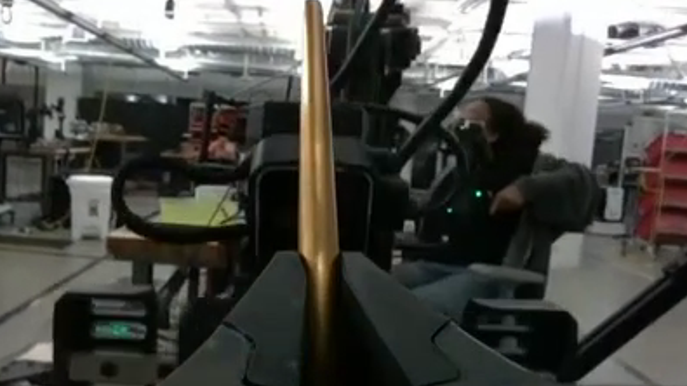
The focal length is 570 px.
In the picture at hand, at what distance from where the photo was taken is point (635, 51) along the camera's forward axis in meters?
5.738

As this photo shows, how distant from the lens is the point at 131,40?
17.043ft

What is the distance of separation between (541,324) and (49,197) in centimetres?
549.0

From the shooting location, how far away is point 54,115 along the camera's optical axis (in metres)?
5.062

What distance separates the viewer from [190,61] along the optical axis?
17.431 feet

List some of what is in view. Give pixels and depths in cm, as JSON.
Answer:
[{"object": "gold spoon", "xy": [317, 127], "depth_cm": 11.4}]

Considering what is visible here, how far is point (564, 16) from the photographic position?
5245 millimetres

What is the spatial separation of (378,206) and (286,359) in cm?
16.8

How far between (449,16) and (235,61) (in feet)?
6.672

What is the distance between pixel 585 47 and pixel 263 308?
5.739m

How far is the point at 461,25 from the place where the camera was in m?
5.301

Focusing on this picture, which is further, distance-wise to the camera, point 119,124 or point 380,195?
point 119,124

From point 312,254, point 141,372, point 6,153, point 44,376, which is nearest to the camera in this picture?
point 312,254

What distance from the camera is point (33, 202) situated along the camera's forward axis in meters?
5.172

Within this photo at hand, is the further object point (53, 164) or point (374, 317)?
point (53, 164)

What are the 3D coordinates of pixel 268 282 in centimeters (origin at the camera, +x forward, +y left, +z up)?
(9.0, 1.2, -1.4)

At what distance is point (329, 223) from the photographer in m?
0.104

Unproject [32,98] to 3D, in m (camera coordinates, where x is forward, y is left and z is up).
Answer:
(5.022, 2.977, 0.908)
